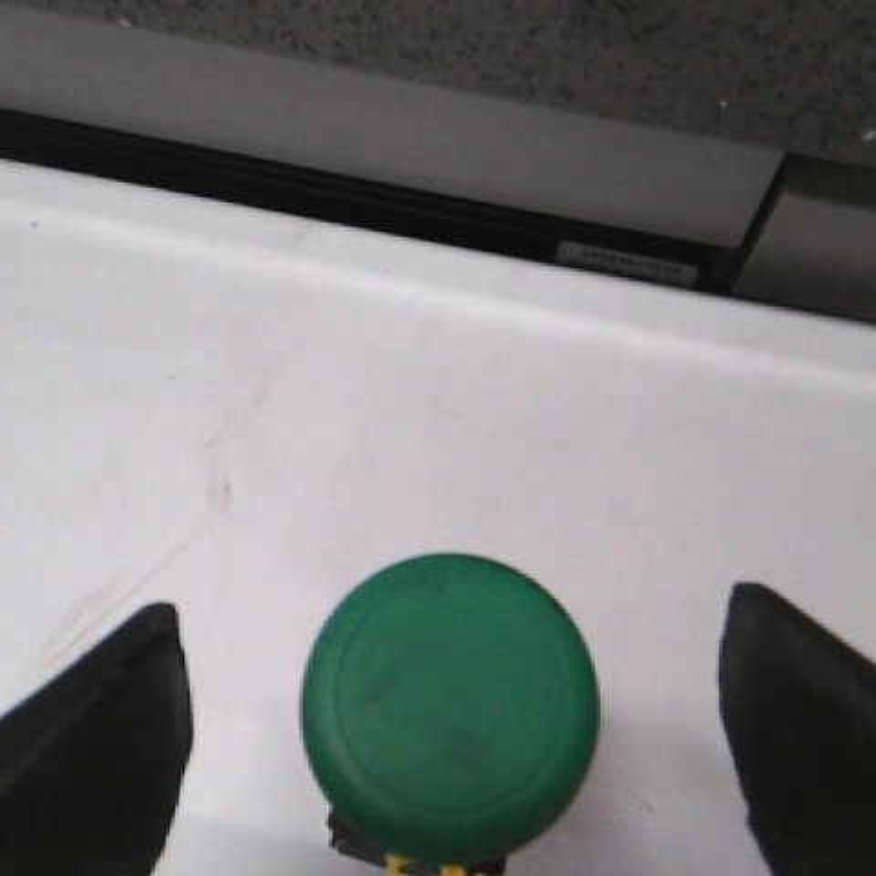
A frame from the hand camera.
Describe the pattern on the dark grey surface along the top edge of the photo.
It is speckled with small darker and lighter flecks.
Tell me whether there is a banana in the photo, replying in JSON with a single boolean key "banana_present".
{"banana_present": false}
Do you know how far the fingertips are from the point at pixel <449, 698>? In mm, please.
5
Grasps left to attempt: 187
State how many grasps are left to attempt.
There are 187 grasps left to attempt.
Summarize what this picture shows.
A round green-topped object stands on a scuffed white surface between two dark gripper fingers, with grey panels and a speckled dark surface beyond.
